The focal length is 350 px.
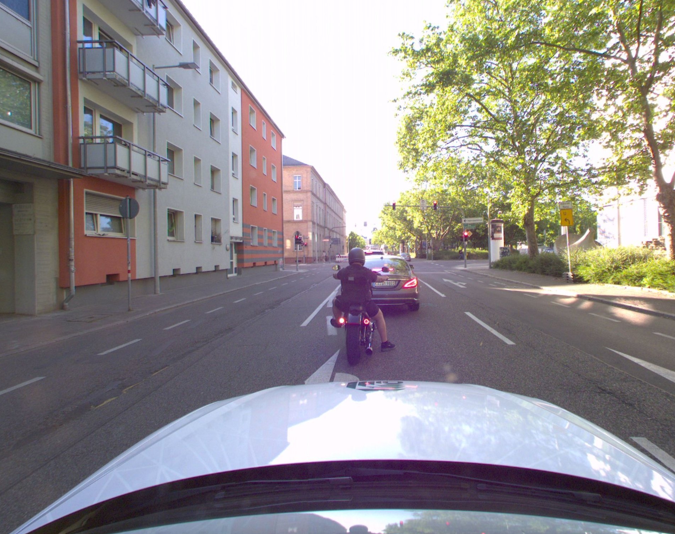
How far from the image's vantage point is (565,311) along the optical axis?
8.25 m

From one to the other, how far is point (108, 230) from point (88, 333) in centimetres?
557

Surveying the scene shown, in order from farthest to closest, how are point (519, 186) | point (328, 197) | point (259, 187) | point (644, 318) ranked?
point (328, 197)
point (259, 187)
point (519, 186)
point (644, 318)

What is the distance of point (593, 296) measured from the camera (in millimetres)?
10225

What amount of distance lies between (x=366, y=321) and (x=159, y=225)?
12460 mm

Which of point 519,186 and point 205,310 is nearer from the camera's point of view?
point 205,310

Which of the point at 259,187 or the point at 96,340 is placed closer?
the point at 96,340

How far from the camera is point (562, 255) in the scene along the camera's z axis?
15456 millimetres

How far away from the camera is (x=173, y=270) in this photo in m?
15.8

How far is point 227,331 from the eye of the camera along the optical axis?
7.55 meters

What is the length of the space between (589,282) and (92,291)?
17.8 m

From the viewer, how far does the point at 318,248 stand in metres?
54.6

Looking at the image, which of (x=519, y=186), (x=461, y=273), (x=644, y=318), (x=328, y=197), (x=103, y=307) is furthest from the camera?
(x=328, y=197)

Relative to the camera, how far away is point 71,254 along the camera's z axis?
1028cm

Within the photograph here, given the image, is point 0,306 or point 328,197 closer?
point 0,306

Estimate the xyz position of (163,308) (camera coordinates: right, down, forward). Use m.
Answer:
(-5.06, 1.18, 10.85)

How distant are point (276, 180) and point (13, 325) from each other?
77.1 ft

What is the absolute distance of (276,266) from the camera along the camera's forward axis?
101 ft

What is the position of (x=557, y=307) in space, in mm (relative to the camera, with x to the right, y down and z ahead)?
(5942, 1064, 8830)

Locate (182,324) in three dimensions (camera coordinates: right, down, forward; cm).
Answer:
(-352, 129, 843)

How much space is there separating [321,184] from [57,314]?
50117 millimetres

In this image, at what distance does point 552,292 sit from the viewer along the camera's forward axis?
39.1 ft

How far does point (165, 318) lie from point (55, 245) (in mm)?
3820
